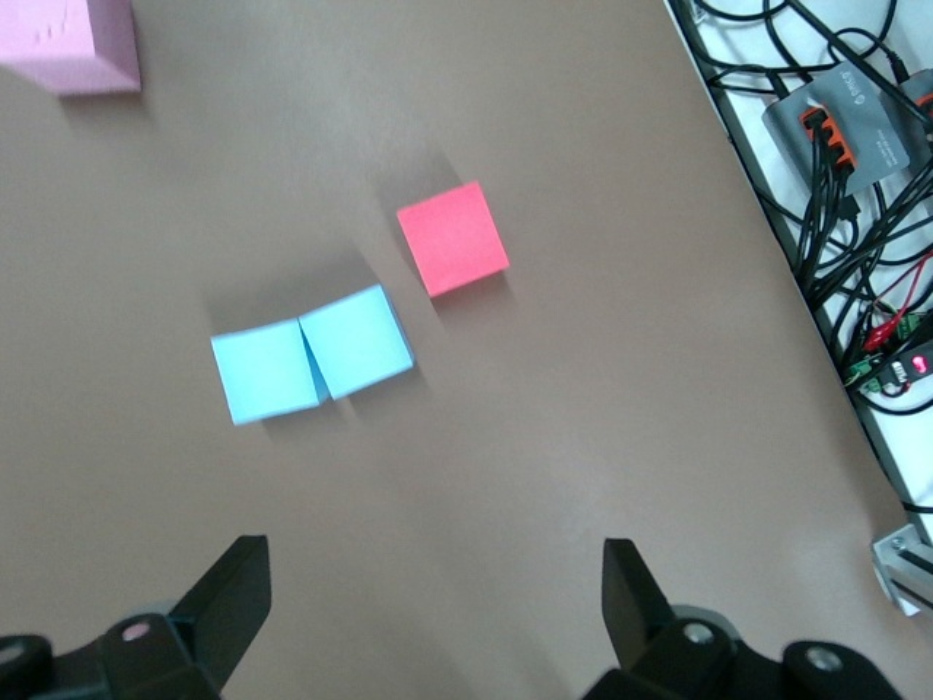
Would moving the gripper ahead by 9.6 centimetres leave its fingertips short of the light blue block at pixel x=354, y=334? True or false?
true
hey, is the gripper to the right of the light blue block at pixel x=354, y=334 right now? True or false?
true
Should the gripper move up or down in the image if it needs to get away from the light blue block at pixel x=354, y=334?
down
